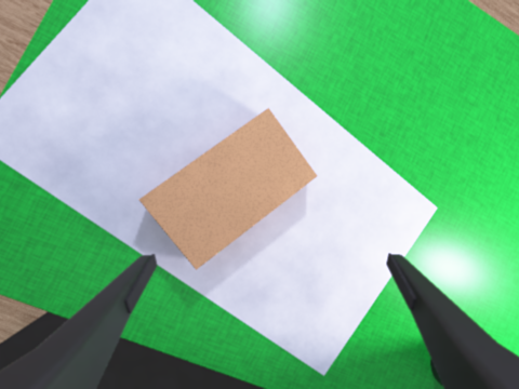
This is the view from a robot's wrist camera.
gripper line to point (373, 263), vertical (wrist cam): Down 0.212 meters.
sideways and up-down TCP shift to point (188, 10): Left 0.109 meters, up 0.113 meters.
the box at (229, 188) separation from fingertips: 0.239 meters.
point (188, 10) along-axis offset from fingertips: 0.356 meters.
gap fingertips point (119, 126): 0.338 meters.
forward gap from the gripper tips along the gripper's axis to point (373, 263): 0.243 meters.
